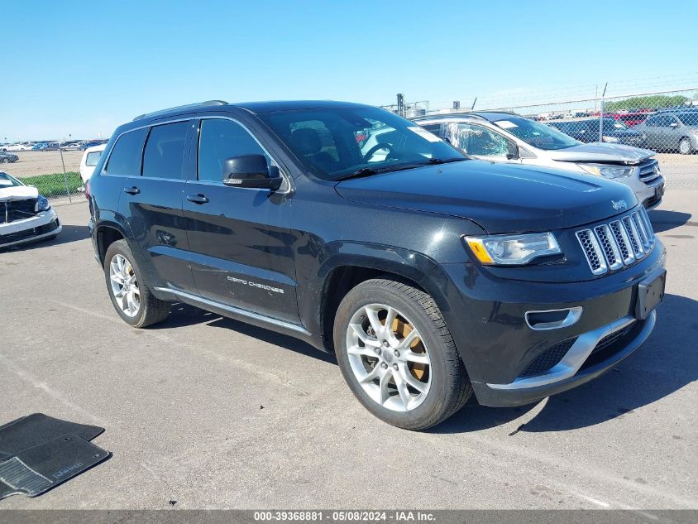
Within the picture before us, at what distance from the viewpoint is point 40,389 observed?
445 centimetres

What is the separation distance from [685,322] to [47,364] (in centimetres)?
507

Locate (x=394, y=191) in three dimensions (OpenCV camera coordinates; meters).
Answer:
(0.26, -0.39, 3.41)

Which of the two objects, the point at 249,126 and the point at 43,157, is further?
the point at 43,157

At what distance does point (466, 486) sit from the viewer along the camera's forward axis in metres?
2.91

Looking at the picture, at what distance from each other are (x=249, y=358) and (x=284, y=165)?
1.64 m

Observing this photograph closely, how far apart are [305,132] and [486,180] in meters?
1.34

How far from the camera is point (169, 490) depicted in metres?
3.07

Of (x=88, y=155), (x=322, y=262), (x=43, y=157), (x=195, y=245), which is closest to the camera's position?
(x=322, y=262)

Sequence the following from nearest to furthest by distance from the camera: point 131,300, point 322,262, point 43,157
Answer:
point 322,262
point 131,300
point 43,157

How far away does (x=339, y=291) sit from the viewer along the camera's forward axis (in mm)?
3709

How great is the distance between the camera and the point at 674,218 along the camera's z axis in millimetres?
9175

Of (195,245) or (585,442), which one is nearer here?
(585,442)

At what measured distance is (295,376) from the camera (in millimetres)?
4343

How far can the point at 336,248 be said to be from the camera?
3.47m

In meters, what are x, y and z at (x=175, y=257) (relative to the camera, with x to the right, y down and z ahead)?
(-1.36, -0.03, 4.81)

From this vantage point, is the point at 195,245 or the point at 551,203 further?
the point at 195,245

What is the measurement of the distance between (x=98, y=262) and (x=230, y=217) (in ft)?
8.78

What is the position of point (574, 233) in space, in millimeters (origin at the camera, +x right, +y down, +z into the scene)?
(1125, -140, 3055)

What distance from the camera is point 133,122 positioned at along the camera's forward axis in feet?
18.4

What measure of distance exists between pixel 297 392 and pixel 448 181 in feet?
5.60

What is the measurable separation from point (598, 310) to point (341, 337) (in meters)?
1.42

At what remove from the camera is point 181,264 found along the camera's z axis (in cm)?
476
